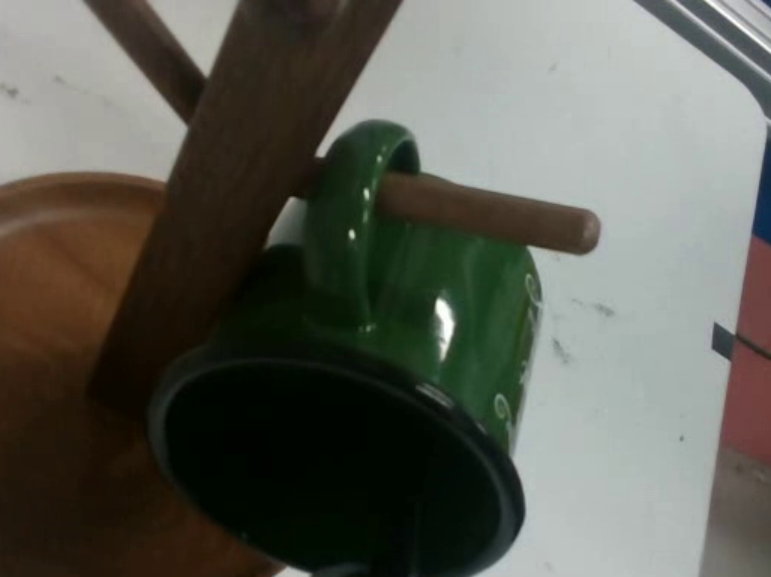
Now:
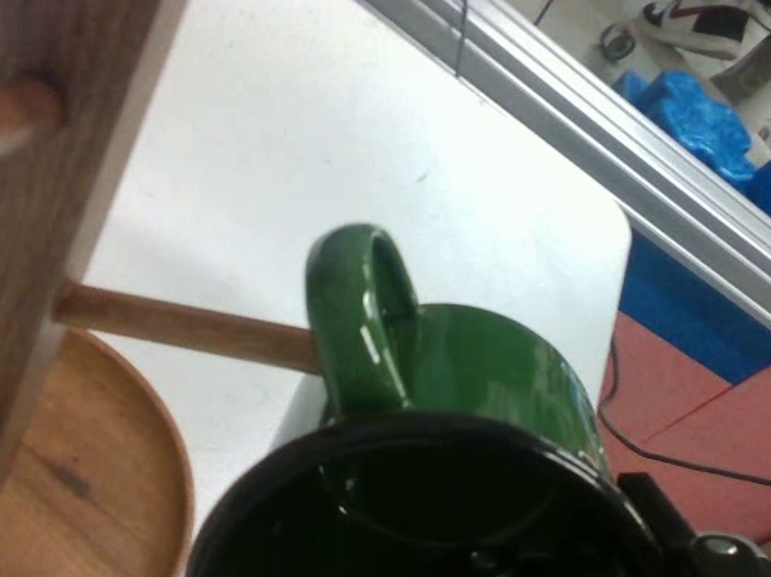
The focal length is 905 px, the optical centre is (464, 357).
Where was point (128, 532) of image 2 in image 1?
hidden
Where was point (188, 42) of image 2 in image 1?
out of view
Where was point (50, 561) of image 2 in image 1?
hidden
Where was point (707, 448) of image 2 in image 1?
out of view
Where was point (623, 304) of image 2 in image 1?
hidden
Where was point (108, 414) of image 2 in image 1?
hidden
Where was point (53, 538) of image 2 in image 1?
hidden
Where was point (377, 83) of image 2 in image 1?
out of view
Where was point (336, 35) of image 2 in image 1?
out of view
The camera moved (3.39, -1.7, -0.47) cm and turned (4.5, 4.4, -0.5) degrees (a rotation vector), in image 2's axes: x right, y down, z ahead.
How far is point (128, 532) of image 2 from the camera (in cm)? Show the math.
Match in image 1: hidden, so can't triangulate
Estimated depth ≈ 31.2 cm
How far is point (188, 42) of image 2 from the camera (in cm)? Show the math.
Match in image 1: out of view, so can't triangulate
Estimated depth ≈ 45.6 cm
